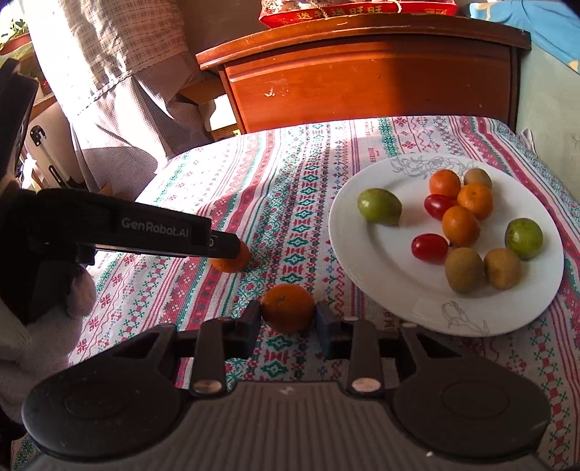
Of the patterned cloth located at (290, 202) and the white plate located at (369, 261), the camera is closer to the white plate.
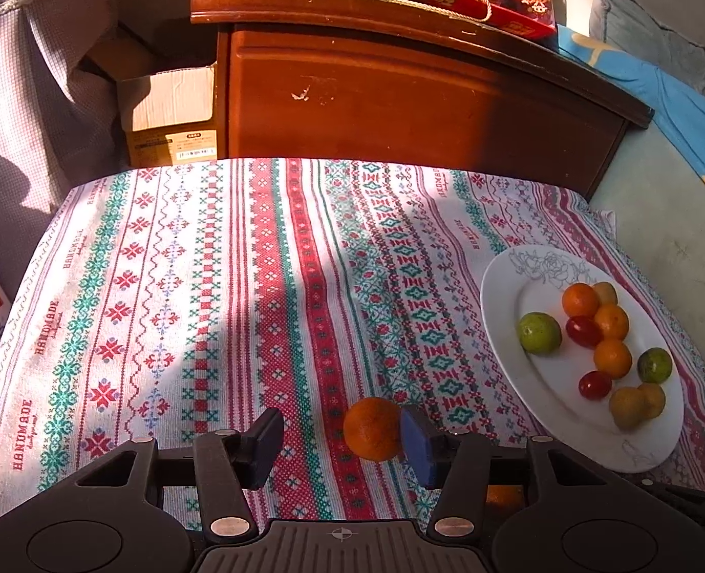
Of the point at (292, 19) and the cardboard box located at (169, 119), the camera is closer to the point at (292, 19).
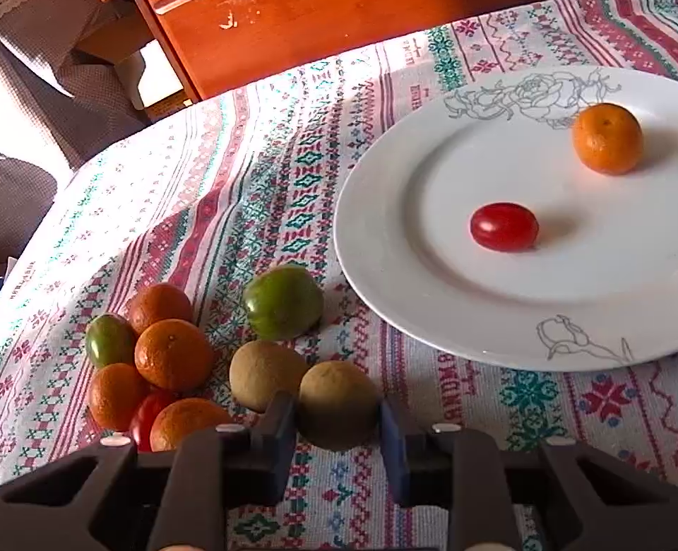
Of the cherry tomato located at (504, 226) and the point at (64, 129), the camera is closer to the cherry tomato located at (504, 226).
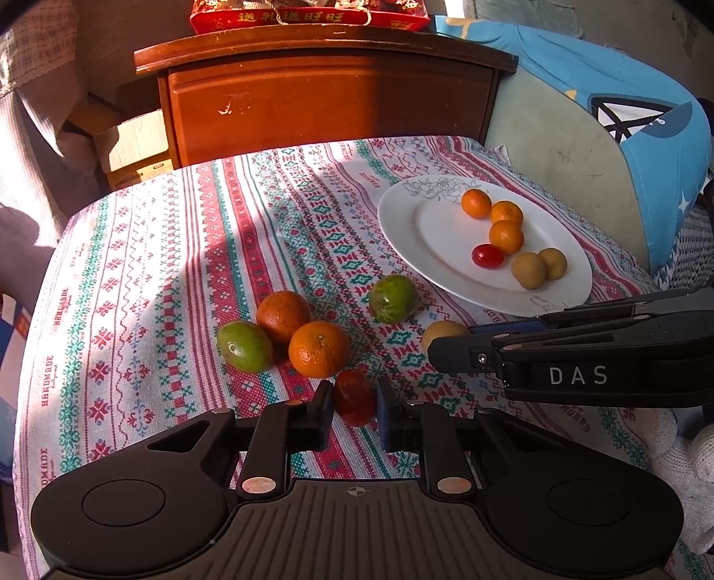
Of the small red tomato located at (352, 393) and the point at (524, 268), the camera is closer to the small red tomato located at (352, 393).
